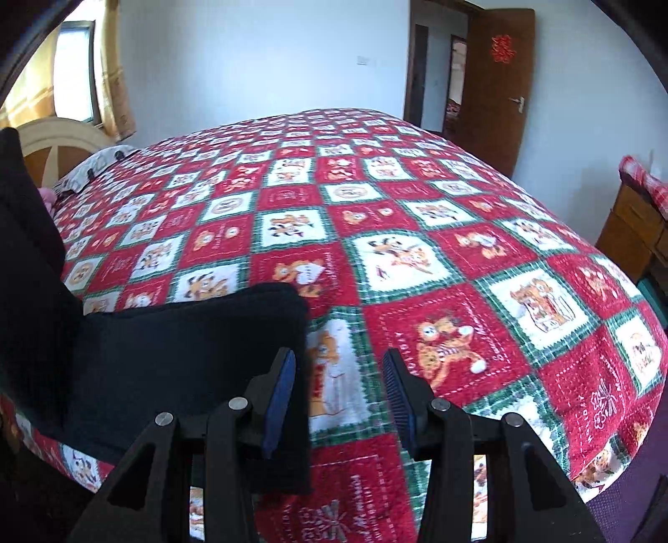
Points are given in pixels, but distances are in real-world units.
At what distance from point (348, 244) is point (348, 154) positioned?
0.381m

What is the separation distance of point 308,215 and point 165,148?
3.650 feet

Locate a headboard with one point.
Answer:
(59, 138)

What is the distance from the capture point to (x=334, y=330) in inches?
7.18

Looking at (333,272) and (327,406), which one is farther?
(333,272)

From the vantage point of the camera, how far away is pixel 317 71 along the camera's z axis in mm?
1654

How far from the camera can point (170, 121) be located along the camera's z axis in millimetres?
1621

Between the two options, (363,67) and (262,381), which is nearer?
(262,381)

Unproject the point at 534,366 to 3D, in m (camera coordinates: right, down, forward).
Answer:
(0.128, 0.051, 0.124)

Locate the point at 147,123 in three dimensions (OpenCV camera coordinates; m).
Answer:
(-1.785, -1.541, 1.540)

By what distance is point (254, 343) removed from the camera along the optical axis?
0.164 metres

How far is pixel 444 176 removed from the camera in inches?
17.74

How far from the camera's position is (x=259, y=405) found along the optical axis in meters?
0.078

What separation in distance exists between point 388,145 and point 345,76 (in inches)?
73.21

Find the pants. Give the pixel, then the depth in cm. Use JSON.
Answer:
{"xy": [175, 364], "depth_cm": 15.4}

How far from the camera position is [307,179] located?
1.409 ft

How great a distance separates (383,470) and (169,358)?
0.163m

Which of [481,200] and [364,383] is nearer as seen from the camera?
[364,383]

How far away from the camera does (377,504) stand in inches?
3.89
